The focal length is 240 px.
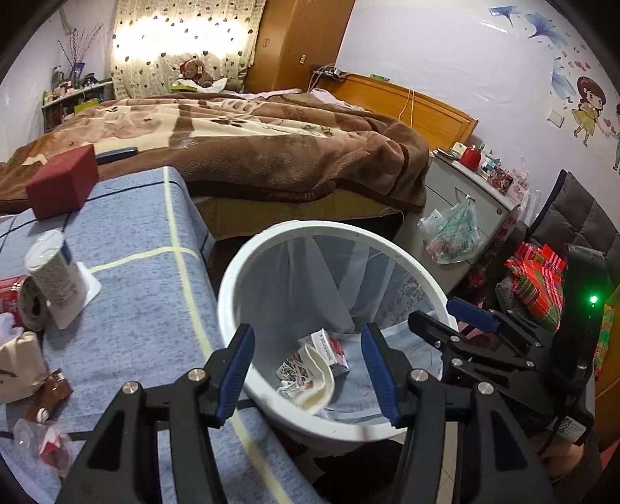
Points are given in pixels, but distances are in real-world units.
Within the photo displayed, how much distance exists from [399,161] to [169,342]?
2.810ft

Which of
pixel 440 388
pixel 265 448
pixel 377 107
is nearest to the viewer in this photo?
pixel 440 388

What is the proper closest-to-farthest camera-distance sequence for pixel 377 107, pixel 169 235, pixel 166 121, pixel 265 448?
pixel 265 448 < pixel 169 235 < pixel 166 121 < pixel 377 107

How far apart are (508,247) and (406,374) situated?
0.665 meters

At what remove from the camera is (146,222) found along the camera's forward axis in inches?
8.61

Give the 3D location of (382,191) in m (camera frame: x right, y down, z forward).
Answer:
(0.275, -0.276, 0.804)

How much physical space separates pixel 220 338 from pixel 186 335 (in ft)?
0.084

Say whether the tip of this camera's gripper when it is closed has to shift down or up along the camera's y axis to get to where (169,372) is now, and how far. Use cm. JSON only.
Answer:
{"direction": "down", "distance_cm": 3.6}

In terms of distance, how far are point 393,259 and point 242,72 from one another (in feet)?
8.498

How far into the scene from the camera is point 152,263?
18.5 centimetres

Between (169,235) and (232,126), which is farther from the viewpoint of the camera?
(232,126)

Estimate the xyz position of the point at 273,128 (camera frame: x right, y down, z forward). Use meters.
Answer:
(-0.121, -0.504, 0.753)

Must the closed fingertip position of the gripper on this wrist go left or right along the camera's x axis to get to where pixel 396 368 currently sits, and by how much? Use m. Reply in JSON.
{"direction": "right", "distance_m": 0.033}

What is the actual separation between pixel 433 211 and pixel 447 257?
0.201 meters

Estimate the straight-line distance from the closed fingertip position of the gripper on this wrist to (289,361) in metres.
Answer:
0.165

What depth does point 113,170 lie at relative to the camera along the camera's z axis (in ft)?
1.230

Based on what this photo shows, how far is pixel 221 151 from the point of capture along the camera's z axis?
0.498 m

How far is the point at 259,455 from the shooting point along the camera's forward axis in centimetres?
11.0

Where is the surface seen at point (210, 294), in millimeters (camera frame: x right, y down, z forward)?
(-84, 23, 198)

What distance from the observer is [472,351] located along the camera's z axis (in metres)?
0.115

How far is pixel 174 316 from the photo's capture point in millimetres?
159

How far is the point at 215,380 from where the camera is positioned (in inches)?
2.81

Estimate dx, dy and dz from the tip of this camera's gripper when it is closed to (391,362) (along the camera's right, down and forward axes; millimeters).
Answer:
(33, 1, -48)

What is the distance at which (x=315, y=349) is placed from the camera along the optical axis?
0.900ft

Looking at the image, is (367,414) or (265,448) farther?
(367,414)

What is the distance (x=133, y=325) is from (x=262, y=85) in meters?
2.262

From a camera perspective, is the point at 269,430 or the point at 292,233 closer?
the point at 269,430
